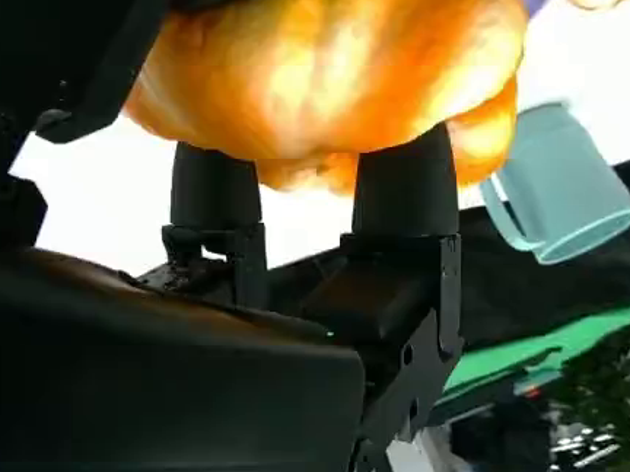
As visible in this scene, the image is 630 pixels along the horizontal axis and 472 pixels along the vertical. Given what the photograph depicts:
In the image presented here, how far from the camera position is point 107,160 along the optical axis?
0.944 feet

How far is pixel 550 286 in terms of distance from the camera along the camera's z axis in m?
0.817

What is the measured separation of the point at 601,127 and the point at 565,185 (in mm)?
115

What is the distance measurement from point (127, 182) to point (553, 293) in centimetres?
68.4

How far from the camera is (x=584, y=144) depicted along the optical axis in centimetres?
37.9

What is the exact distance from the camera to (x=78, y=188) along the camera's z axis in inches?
11.77

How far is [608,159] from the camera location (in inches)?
20.73

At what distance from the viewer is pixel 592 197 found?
370 millimetres

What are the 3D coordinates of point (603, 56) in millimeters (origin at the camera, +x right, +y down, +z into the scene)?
(183, -115, 339)

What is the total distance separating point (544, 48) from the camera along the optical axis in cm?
30.9

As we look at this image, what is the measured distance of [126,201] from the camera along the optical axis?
0.329 metres

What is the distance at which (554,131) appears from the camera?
1.251 feet

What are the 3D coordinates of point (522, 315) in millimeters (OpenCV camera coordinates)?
(299, 115, 800)

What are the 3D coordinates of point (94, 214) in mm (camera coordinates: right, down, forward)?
(-121, -12, 326)
